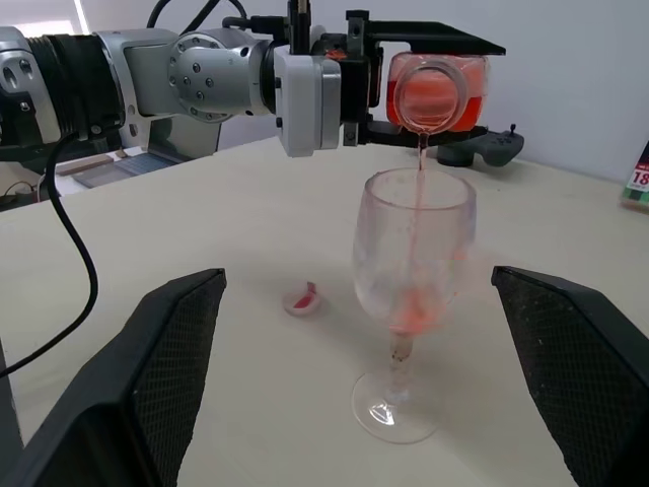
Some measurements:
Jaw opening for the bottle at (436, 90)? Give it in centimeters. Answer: 5.6 centimeters
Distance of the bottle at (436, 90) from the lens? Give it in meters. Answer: 0.219 meters
